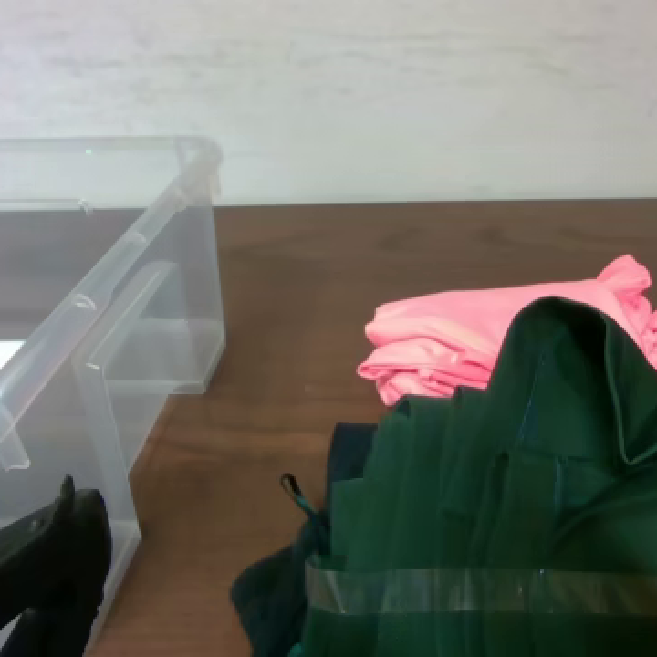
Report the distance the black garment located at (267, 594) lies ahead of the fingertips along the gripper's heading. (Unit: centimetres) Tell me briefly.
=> About 10.9cm.
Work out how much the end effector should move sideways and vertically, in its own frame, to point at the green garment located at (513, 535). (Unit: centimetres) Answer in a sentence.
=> The gripper should go 3.4cm right and 6.4cm down.
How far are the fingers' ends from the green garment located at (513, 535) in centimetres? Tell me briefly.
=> 10.0cm in a straight line.
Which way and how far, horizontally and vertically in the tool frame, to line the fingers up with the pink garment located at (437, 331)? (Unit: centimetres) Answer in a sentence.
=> It's 1.9cm right and 7.8cm down in the gripper's frame.
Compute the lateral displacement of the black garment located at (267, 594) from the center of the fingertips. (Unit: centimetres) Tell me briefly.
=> Approximately 5.8cm left.
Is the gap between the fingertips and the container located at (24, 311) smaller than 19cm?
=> No.
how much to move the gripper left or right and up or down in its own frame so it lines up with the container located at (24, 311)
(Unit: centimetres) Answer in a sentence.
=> To line the gripper up with the container located at (24, 311) in its own frame, it should move 26.9cm left and 9.2cm down.
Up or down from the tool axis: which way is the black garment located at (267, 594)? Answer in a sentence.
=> The gripper should go down.
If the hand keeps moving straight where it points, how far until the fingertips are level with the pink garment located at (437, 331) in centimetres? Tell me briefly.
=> 24.8cm forward.
